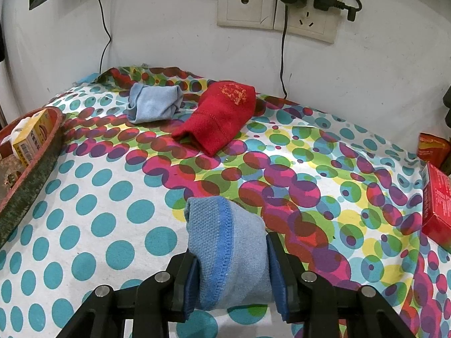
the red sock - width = 0.05m
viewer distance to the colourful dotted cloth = 0.18m
